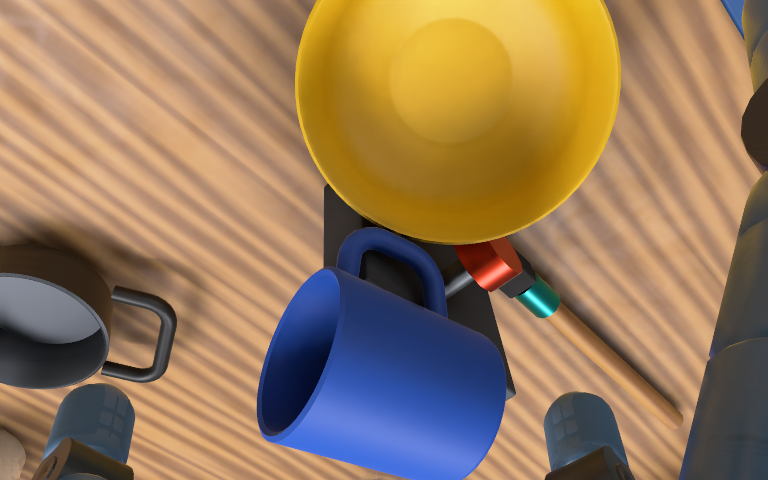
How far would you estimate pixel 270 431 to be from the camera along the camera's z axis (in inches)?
10.91

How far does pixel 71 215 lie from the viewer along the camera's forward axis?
1.355ft

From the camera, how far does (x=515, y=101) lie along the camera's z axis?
358mm

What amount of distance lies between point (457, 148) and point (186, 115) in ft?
0.49

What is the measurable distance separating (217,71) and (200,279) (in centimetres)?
14.8

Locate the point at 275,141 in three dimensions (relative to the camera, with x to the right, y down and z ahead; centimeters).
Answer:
(-6.2, -5.6, 39.2)

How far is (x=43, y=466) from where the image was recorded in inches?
5.91

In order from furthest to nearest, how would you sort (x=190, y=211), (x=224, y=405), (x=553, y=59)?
(x=224, y=405) > (x=190, y=211) > (x=553, y=59)

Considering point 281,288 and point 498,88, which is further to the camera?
point 281,288

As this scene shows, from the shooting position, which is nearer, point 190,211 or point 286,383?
point 286,383

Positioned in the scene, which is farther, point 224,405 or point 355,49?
point 224,405

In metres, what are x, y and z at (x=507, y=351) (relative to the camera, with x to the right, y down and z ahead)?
(0.092, 0.083, 0.512)

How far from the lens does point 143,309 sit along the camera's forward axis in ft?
1.52

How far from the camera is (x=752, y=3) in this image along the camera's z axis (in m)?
0.08

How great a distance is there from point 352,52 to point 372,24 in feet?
0.06

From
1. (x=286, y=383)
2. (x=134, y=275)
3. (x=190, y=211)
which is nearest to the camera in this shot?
(x=286, y=383)

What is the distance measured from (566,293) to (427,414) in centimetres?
23.9

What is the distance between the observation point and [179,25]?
0.35m

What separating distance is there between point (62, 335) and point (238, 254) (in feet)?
0.46

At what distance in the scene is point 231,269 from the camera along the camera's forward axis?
44.6cm

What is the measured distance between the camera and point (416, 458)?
278mm

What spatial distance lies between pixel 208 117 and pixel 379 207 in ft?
0.37

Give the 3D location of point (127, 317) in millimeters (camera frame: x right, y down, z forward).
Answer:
(-175, 53, 466)
